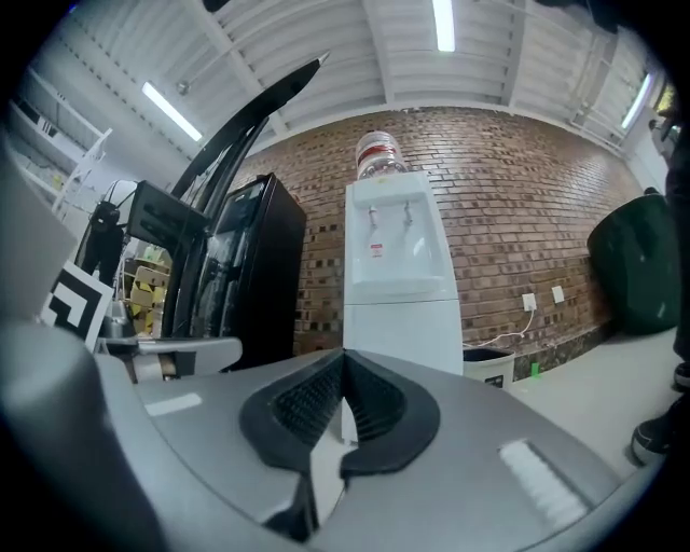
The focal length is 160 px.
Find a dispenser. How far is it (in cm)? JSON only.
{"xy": [398, 281], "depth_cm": 37.4}
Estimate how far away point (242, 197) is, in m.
0.719
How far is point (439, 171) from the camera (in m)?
0.916
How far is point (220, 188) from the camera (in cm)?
51.4
